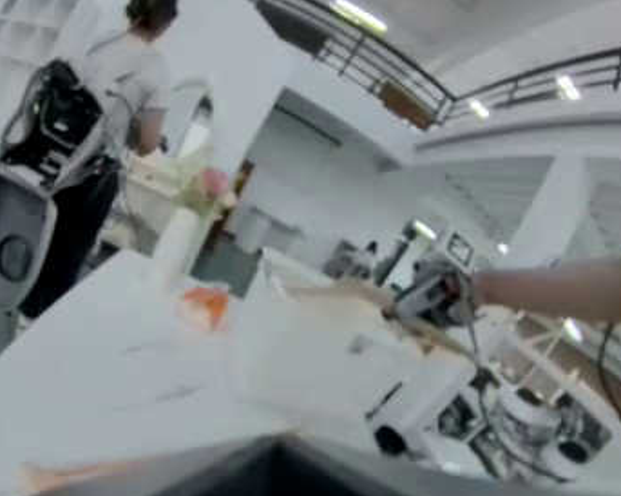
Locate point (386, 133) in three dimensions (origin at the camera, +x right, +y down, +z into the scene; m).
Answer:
(1.028, -1.560, 3.647)

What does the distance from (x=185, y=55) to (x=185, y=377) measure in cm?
236.5

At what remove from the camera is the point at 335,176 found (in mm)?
4545

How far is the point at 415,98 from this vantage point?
382.8 cm

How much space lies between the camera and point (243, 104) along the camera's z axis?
2.007m

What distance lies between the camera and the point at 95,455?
0.192 metres

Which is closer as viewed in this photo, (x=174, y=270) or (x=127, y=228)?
(x=174, y=270)

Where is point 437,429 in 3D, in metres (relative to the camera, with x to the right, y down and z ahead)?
(0.934, 1.226, 1.580)

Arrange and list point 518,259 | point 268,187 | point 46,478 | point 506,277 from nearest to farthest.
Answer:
point 46,478, point 506,277, point 518,259, point 268,187

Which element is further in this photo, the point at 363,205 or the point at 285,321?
the point at 363,205

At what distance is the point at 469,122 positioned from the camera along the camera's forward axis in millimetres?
2735

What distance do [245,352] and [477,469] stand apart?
196.3 centimetres

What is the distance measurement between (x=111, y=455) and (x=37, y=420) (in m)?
0.100

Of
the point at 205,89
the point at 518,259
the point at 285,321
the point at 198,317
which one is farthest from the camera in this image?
the point at 205,89

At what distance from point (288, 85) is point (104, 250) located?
285.3 centimetres

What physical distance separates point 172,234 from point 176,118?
186.7 centimetres

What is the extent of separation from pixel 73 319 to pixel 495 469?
2527 millimetres

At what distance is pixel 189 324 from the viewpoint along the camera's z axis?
530 millimetres

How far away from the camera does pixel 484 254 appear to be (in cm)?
418.2

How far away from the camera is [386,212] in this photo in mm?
4858

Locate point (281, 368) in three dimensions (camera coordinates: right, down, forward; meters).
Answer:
(-0.046, 0.201, 0.424)

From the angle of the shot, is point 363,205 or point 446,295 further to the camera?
point 363,205

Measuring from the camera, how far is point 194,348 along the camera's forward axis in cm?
47.2
